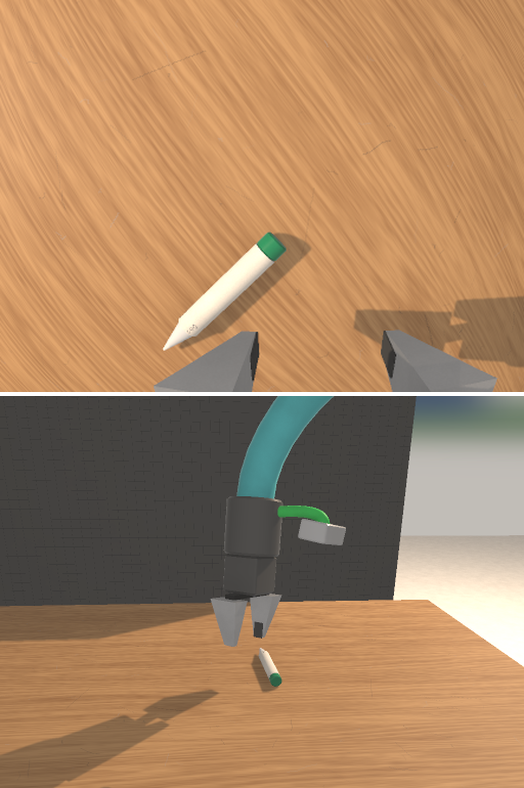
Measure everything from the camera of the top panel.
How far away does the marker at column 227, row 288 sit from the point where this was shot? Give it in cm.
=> 19 cm
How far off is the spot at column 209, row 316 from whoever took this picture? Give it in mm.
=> 188 mm
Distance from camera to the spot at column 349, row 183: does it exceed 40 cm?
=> no
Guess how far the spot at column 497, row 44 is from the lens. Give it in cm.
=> 20 cm
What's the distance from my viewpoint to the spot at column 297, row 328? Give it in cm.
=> 21 cm
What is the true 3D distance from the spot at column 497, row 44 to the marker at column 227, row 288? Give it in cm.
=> 28 cm
